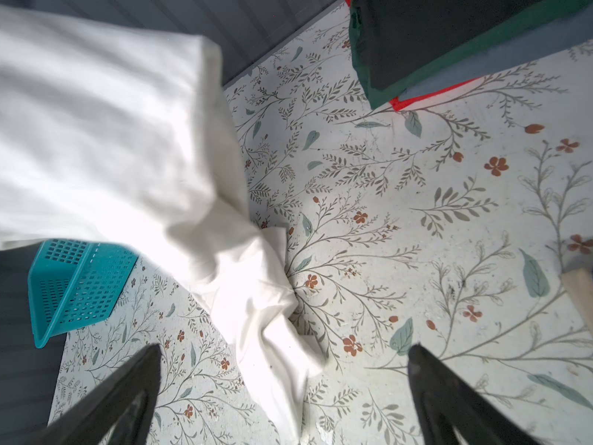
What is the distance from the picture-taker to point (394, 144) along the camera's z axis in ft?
0.94

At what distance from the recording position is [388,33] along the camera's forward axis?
0.24 metres

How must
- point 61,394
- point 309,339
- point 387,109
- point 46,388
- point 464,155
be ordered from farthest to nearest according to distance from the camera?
point 46,388
point 61,394
point 387,109
point 309,339
point 464,155

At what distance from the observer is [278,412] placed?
0.854ft

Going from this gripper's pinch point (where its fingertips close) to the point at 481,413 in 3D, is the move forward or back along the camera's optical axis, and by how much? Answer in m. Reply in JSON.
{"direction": "back", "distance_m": 0.030}

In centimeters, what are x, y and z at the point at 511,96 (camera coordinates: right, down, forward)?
(20.0, -11.0, 24.0)

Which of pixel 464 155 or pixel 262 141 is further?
pixel 262 141

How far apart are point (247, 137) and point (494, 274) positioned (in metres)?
0.37

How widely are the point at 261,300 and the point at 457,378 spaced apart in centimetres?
21.2

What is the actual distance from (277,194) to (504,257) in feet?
0.84

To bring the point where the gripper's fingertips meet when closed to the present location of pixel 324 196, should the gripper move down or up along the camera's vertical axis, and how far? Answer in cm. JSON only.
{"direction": "up", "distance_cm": 8.0}

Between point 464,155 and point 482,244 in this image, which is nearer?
point 482,244

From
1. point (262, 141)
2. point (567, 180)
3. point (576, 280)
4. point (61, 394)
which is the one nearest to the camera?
point (576, 280)

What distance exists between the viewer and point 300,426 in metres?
0.26

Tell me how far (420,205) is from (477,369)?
136 mm

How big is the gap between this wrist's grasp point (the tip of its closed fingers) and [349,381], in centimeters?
19.3

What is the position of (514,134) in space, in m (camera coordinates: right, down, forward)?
(0.195, -0.074, 0.232)

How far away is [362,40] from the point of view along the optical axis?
0.27m

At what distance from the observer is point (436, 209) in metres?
0.25

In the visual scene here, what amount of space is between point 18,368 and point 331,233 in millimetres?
819

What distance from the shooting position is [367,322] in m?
0.26

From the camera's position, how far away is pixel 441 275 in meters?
0.23

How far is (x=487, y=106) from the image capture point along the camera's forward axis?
0.816ft

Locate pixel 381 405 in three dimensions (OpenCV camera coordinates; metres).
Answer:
(0.076, 0.155, 0.233)

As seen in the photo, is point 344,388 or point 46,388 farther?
point 46,388

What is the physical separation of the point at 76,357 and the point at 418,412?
0.74 meters

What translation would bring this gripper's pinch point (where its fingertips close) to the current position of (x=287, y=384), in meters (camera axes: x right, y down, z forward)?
(-0.005, 0.109, 0.166)
